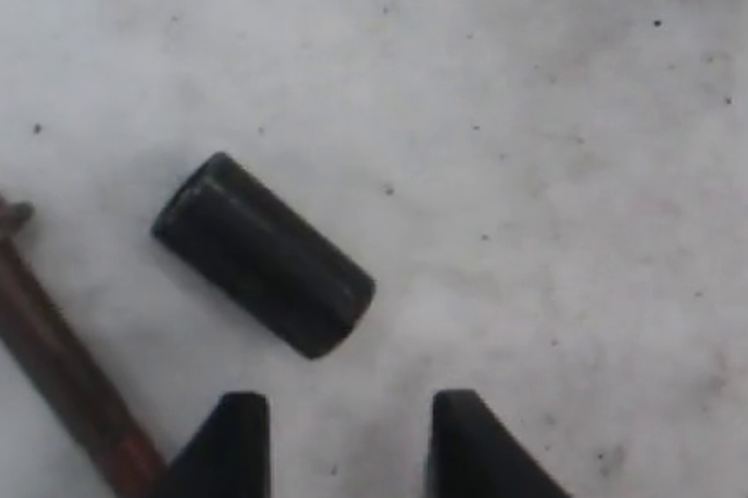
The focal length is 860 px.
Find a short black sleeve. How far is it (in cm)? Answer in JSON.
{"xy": [264, 254], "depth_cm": 13.7}
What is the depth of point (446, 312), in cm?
16.1
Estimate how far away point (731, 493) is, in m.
0.180
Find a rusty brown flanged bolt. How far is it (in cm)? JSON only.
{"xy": [27, 315], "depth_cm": 13.5}
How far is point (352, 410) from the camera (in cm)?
16.1
